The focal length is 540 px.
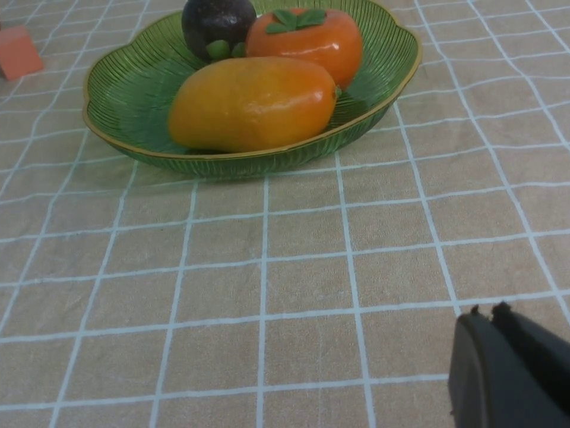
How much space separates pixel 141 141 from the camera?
39.6cm

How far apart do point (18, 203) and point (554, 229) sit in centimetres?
33.5

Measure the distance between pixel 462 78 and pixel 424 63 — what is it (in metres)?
0.04

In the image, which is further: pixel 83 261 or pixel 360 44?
pixel 360 44

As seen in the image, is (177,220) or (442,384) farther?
(177,220)

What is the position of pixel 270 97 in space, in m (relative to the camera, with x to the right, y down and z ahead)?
(-0.009, -0.070, 0.324)

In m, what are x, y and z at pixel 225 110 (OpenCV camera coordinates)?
(-0.036, -0.063, 0.332)

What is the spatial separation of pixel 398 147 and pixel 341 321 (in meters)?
0.15

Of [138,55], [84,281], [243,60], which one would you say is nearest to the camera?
[84,281]

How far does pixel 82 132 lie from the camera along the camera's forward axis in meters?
0.43

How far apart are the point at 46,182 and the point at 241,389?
23.0cm

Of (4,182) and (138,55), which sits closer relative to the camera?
(4,182)

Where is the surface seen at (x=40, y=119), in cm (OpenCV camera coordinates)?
(-20.4, -7.9, 45.1)

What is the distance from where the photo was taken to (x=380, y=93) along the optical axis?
39.6 centimetres

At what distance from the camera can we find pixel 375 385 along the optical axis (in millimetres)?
235

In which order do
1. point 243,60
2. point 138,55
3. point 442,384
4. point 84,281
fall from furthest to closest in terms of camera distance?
1. point 138,55
2. point 243,60
3. point 84,281
4. point 442,384

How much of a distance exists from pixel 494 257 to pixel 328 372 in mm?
108

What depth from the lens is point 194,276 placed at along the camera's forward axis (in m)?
0.30

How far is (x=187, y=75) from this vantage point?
0.46 m

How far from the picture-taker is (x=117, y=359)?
0.862 feet

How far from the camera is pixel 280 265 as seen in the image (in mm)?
296

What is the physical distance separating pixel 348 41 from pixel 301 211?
0.13 meters

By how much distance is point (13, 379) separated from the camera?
261 mm
